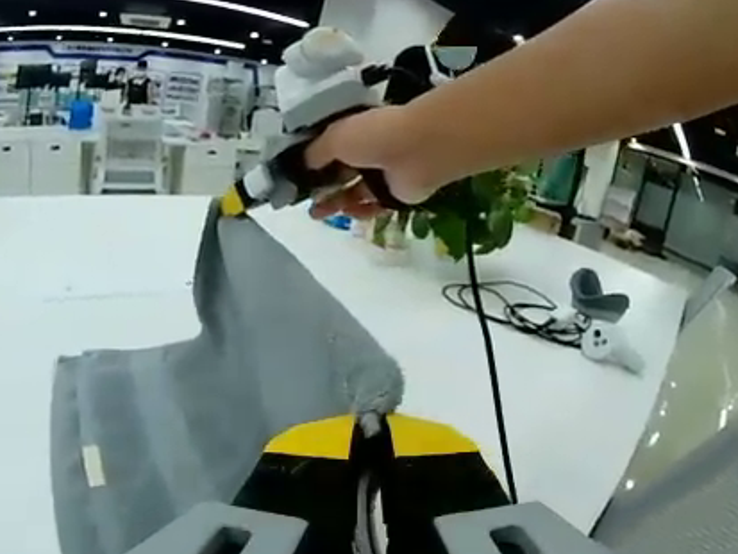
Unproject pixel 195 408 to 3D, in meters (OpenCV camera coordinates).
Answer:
(-0.168, 0.129, 0.327)

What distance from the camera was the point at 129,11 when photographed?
13.154 ft

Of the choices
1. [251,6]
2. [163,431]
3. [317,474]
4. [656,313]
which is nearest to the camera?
[317,474]

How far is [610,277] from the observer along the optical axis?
118.7 centimetres

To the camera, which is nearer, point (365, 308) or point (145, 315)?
point (145, 315)

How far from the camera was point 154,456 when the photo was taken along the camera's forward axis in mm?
257

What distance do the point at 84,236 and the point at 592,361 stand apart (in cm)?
98.6

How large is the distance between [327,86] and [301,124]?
3.6 centimetres

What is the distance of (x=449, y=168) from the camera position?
0.228 m

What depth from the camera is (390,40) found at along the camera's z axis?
303.5 cm

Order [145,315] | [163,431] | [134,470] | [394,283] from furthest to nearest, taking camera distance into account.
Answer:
[394,283]
[145,315]
[163,431]
[134,470]

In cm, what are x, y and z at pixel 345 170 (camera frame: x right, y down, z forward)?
(-2.0, -8.9, 31.2)

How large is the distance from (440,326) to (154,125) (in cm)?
268.4

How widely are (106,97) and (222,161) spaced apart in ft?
4.838

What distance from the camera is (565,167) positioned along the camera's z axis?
5.574ft

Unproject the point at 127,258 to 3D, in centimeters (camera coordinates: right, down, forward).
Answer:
(-42.9, -2.5, 57.7)

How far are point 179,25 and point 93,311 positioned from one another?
6.448 meters

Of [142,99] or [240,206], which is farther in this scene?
[142,99]

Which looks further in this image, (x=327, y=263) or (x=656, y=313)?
(x=656, y=313)

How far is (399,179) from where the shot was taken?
25.7cm

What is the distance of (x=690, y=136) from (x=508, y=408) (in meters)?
6.832

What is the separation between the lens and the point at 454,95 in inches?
7.77

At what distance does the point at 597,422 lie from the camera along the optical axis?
0.410 metres
